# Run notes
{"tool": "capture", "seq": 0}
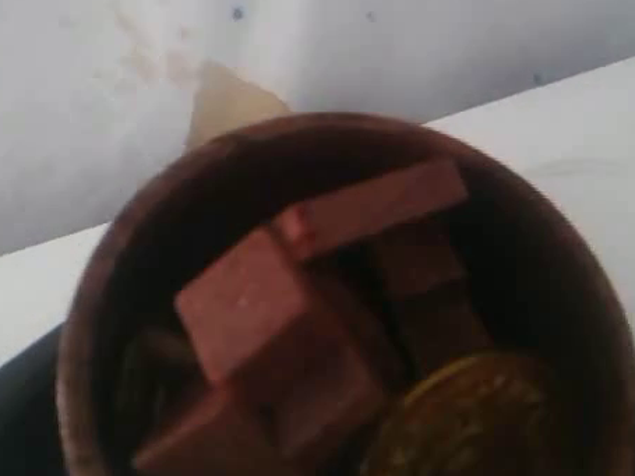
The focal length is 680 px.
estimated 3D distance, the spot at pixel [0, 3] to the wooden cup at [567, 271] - 57 centimetres.
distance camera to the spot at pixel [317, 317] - 7 centimetres.
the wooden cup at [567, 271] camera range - 9 centimetres.
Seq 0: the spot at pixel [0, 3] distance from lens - 55 centimetres.
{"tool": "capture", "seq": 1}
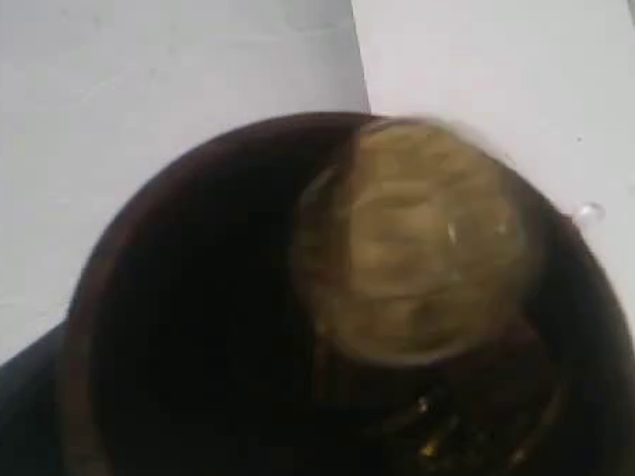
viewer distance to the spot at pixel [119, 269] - 9 centimetres.
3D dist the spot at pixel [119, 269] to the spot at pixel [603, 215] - 44 centimetres.
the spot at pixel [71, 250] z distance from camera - 61 centimetres.
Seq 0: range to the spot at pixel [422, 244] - 9 centimetres.
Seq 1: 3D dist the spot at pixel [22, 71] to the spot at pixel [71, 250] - 16 centimetres.
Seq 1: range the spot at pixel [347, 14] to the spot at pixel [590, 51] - 32 centimetres.
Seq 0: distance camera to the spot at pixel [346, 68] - 66 centimetres.
